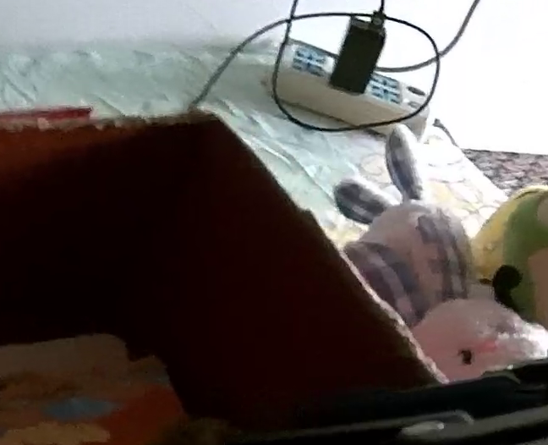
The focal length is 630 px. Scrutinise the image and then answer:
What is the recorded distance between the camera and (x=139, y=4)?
61.3cm

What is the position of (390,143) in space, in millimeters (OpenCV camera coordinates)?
(69, -48, 370)

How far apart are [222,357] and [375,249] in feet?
0.31

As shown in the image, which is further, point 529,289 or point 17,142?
point 529,289

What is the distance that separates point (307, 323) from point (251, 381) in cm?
3.7

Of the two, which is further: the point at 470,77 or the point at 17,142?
the point at 470,77

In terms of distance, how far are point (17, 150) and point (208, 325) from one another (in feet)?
0.33

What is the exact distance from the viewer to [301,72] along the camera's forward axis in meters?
0.62

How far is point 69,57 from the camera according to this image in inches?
23.09

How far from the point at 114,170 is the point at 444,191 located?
400 mm

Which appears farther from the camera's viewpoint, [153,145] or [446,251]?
[446,251]

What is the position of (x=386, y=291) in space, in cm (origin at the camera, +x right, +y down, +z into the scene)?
(5.0, 3.0, 27.7)

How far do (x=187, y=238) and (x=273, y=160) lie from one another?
0.27m

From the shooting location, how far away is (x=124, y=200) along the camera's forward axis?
10.10 inches

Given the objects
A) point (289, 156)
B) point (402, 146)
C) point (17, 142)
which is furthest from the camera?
point (289, 156)

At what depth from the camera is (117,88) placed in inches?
21.86

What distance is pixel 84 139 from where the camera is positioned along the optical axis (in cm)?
23.0

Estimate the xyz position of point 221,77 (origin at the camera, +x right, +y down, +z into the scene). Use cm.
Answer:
(-5.2, -14.8, 62.9)

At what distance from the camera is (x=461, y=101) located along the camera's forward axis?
94.8 centimetres

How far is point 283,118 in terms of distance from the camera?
59.3cm

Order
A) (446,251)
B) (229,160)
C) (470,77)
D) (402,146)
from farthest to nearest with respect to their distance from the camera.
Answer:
1. (470,77)
2. (402,146)
3. (446,251)
4. (229,160)

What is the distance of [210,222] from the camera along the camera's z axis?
24.8 cm

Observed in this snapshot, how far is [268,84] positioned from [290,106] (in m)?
0.04
